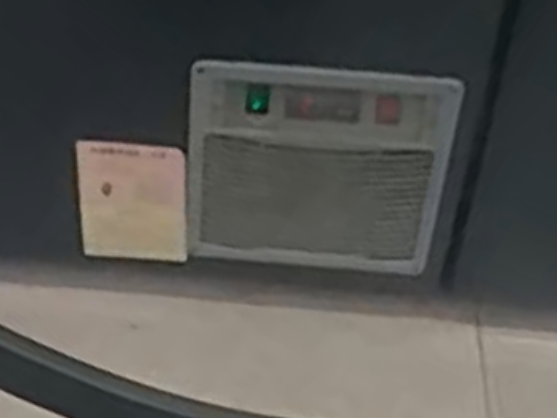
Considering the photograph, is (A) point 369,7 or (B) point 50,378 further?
(A) point 369,7

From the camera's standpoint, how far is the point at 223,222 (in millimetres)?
1306

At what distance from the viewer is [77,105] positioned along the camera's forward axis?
1256 mm

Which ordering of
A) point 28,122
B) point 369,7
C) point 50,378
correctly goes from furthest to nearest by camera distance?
1. point 28,122
2. point 369,7
3. point 50,378

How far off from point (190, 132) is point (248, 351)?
0.285 metres

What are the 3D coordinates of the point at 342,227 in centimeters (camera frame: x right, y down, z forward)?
(7.4, 2.2, 132.5)

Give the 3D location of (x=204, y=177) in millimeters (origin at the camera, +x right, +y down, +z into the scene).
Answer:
(-82, -34, 1275)

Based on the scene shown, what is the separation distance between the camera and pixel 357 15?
1182 mm

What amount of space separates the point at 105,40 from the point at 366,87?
0.279 meters

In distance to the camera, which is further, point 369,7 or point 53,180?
point 53,180

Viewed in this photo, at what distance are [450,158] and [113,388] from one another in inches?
31.36

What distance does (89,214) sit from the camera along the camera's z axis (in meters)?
1.342

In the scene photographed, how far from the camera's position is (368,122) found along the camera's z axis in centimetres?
124.9

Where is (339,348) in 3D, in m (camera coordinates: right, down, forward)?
(0.072, 0.165, 1.353)

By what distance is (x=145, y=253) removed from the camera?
1.353 metres

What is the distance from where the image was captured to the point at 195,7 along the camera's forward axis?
1.141 metres

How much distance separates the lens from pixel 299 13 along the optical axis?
115.8 centimetres

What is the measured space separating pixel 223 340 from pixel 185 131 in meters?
0.277

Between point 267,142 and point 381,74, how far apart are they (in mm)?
145

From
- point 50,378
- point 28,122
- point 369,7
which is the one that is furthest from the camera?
point 28,122

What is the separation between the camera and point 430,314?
1.433 meters

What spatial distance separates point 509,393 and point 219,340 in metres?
0.375
